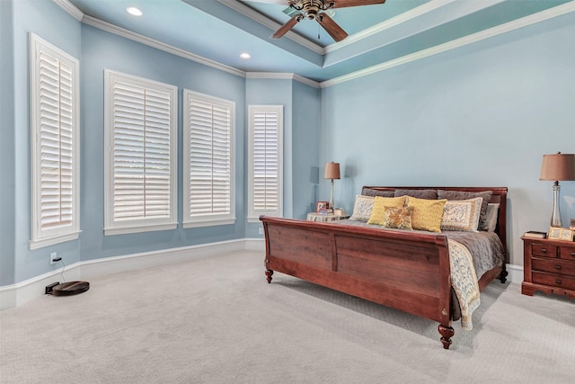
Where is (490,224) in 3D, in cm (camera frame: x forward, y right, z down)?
(353, 248, 39)

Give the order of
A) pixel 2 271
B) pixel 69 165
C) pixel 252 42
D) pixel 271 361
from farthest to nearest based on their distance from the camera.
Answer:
pixel 252 42 > pixel 69 165 > pixel 2 271 > pixel 271 361

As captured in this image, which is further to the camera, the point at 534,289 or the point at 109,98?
the point at 109,98

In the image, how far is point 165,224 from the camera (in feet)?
13.9

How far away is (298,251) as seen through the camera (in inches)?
123

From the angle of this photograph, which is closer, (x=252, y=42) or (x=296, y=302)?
(x=296, y=302)

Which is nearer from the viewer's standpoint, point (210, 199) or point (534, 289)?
point (534, 289)

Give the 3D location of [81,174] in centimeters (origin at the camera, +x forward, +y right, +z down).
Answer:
(353, -251, -21)

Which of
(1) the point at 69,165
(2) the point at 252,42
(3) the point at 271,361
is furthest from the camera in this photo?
(2) the point at 252,42

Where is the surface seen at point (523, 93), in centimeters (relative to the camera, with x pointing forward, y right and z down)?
(348, 283, -119)

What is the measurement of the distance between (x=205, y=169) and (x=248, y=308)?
2.63m

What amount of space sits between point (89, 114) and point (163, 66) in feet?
4.13

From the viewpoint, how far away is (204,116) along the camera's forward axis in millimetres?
4676

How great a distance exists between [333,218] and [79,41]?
13.5 ft

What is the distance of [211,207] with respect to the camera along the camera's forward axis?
15.7ft

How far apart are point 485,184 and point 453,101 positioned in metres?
1.22

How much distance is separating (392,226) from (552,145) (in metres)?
2.00

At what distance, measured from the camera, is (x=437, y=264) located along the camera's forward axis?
207 cm

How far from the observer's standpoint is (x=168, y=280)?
356cm

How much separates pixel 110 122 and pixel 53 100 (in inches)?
26.0

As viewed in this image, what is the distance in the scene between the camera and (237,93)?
16.9ft

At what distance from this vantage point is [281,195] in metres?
5.27

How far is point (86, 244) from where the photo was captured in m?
3.60
